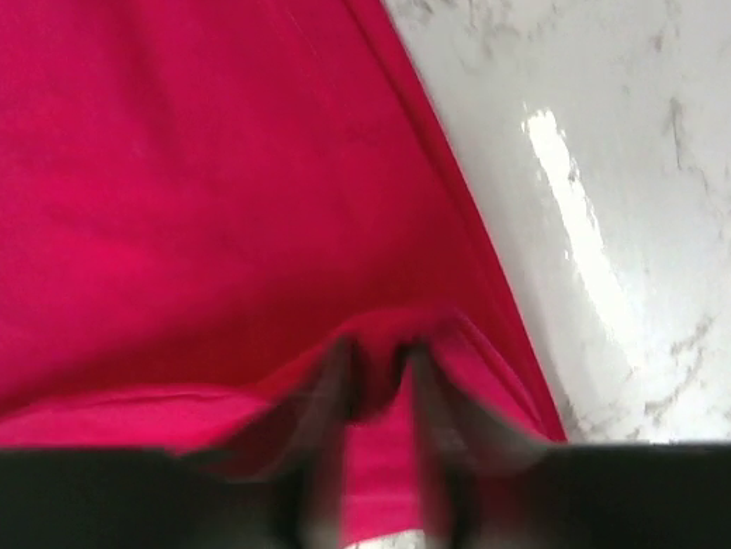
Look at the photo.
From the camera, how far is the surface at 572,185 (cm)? 16.4 cm
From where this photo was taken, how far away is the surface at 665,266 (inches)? 6.6 in
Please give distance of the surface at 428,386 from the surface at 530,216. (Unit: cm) 8.6 cm
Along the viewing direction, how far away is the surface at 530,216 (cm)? 17.0 cm
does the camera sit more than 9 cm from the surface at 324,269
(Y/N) Y
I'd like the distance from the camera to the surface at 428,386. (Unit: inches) 4.1 in
